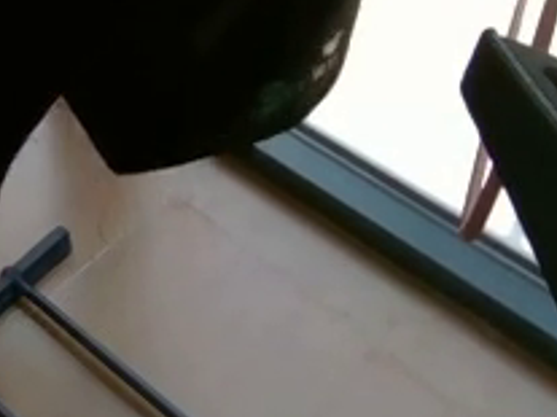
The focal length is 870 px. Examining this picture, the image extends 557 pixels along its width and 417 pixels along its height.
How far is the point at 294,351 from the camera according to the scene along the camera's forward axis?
1366 millimetres

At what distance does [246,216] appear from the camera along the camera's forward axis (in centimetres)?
150.8

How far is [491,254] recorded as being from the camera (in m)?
1.46

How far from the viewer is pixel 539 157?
0.13 metres

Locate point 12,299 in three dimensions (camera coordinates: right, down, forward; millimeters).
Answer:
(-420, 148, 1356)

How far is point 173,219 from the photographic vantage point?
4.879ft

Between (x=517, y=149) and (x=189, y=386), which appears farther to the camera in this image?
(x=189, y=386)

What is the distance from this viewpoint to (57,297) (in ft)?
4.49

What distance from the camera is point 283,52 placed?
24.99 inches

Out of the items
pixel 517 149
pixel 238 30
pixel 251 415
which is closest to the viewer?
pixel 517 149

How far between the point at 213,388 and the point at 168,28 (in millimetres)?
827

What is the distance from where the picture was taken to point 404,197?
1.53 metres

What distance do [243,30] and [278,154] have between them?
3.120ft

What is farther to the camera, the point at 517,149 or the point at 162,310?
the point at 162,310

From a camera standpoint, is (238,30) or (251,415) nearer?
(238,30)

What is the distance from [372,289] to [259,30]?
891 mm

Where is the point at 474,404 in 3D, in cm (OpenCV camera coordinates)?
(26.6, 27.1, 135.1)

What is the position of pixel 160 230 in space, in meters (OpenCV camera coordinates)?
(-0.200, 0.036, 1.472)

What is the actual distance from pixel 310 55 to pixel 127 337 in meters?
0.80

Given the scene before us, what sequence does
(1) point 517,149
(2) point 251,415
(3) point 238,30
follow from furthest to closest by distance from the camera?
1. (2) point 251,415
2. (3) point 238,30
3. (1) point 517,149

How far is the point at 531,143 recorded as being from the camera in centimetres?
13.4

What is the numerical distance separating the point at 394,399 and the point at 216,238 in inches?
14.42

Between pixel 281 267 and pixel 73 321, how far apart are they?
34.4 centimetres
